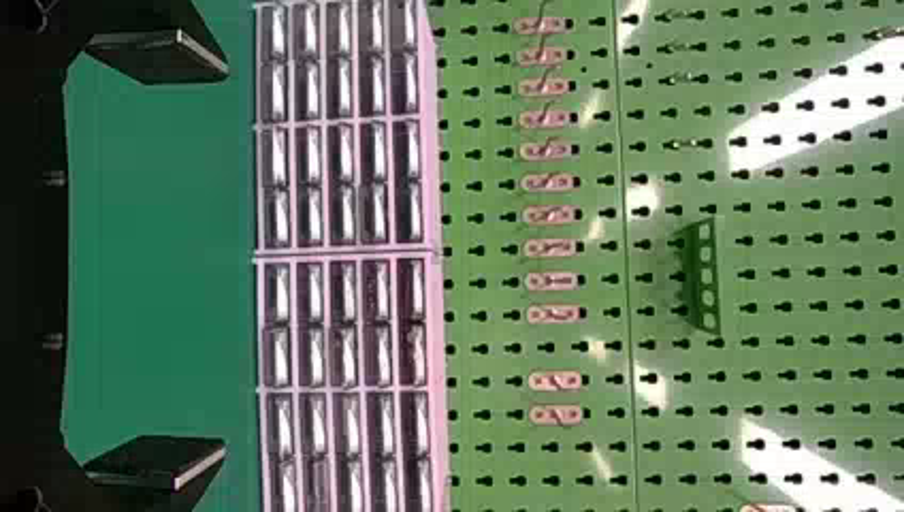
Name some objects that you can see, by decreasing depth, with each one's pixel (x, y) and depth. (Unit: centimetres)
green pegboard: [696, 308], 66.3 cm
green pegboard holder: [698, 254], 65.3 cm
pink drawer organizer: [352, 378], 55.7 cm

